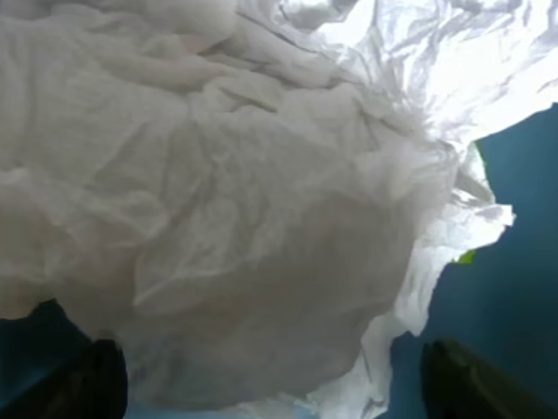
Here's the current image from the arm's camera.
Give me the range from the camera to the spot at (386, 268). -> 8.6 centimetres from the camera.
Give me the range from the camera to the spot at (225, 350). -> 8.7 centimetres from the camera.
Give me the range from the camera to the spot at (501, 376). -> 7.6 centimetres from the camera.
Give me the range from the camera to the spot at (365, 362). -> 10.4 centimetres from the camera.
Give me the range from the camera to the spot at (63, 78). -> 8.2 centimetres from the camera.
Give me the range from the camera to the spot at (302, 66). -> 10.1 centimetres from the camera.
